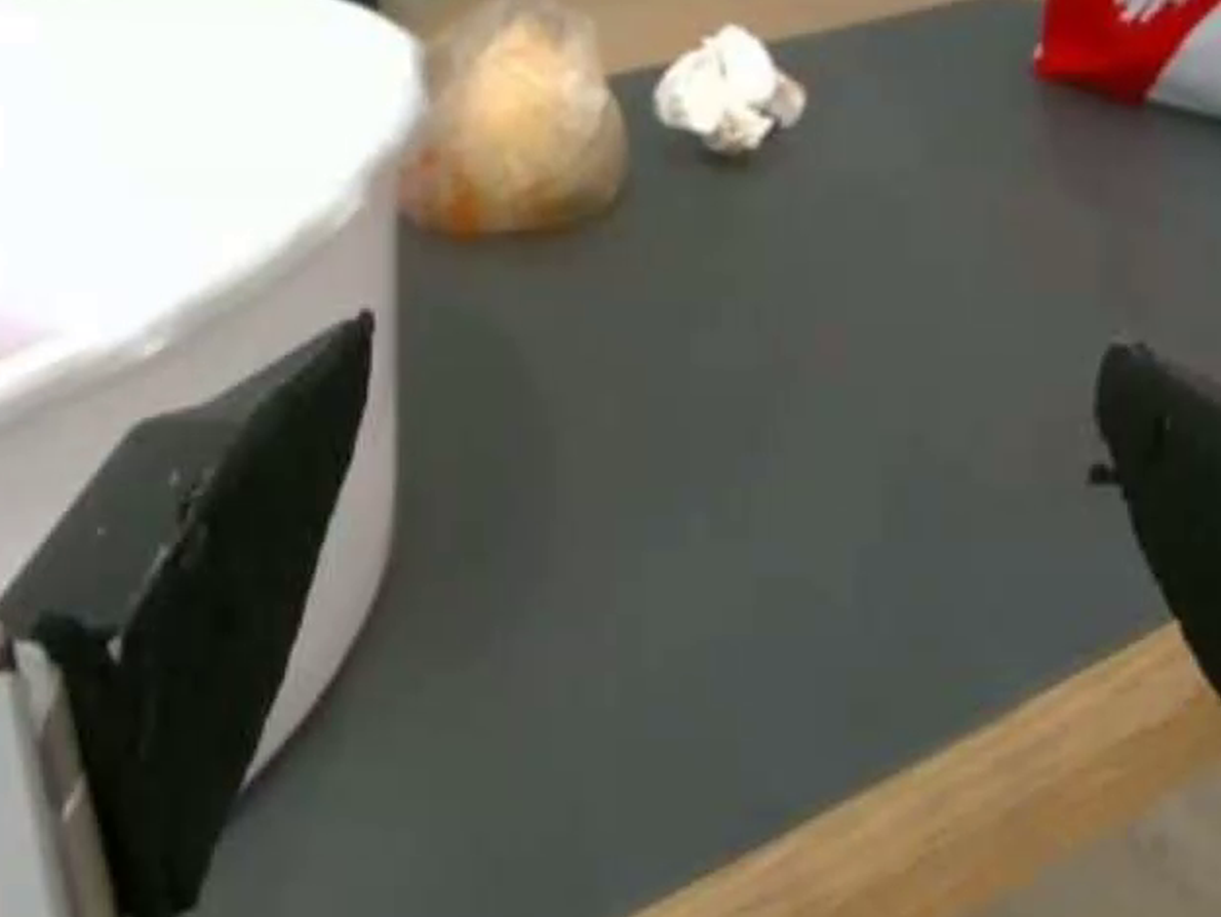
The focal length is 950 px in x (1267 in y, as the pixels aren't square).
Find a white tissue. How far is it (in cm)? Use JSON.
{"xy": [728, 94], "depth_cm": 42.7}
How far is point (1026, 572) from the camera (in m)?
0.231
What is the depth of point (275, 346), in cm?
16.1
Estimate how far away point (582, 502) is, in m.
0.258
